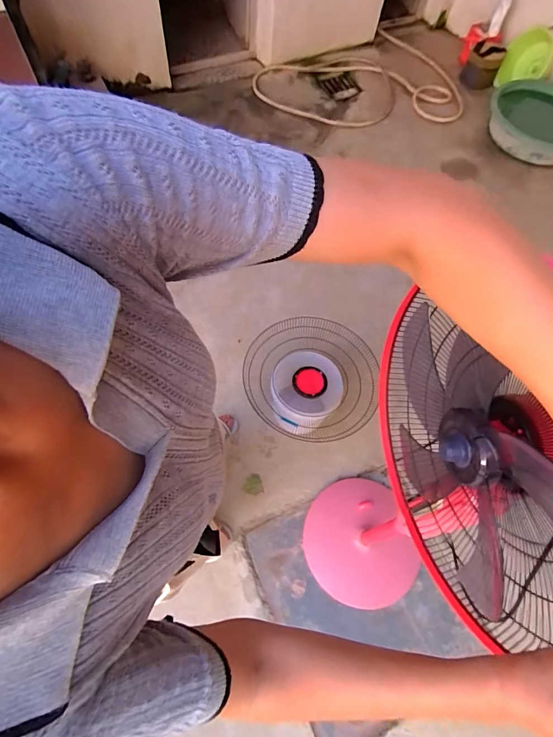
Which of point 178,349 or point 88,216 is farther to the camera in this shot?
point 178,349

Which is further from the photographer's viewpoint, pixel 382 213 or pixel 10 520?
pixel 382 213

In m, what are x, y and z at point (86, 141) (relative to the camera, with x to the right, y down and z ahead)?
(-0.090, -0.107, 0.174)

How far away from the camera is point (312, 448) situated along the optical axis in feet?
4.985

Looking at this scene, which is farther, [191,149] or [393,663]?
[393,663]

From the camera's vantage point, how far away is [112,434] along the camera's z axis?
21.5cm

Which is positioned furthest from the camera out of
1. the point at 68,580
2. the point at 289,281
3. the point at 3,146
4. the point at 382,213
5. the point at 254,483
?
the point at 289,281

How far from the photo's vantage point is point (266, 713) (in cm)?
34.4

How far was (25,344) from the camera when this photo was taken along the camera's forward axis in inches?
6.35

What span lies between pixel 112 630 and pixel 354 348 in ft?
4.203

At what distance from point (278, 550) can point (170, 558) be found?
3.778ft

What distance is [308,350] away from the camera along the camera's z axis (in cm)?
140.4

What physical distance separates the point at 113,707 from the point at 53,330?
235mm

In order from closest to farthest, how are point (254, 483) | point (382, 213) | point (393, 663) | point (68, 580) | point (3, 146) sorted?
point (3, 146)
point (68, 580)
point (382, 213)
point (393, 663)
point (254, 483)

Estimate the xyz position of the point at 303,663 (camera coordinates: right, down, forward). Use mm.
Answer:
(26, 285, 356)

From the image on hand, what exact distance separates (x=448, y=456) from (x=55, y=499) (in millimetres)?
444

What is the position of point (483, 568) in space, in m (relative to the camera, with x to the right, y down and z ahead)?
(0.301, 0.290, 0.536)

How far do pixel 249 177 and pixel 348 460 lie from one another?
1377 millimetres

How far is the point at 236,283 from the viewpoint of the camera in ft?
6.024

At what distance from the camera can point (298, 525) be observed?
4.403ft

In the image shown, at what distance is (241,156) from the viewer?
212mm

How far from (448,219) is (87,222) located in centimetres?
22.9

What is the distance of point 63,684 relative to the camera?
0.194 metres
